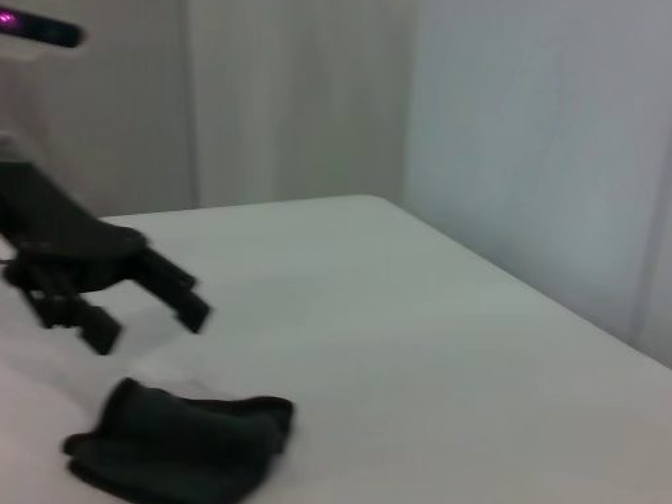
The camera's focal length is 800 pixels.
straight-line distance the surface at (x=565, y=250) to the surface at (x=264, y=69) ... 35.0 in
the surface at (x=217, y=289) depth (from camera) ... 27.2 in
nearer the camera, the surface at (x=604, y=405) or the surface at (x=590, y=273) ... the surface at (x=604, y=405)
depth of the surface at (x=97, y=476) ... 17.3 in
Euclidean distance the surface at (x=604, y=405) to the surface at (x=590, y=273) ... 7.9 in
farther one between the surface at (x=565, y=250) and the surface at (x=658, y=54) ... the surface at (x=565, y=250)
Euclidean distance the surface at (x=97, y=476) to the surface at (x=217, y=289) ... 10.5 in
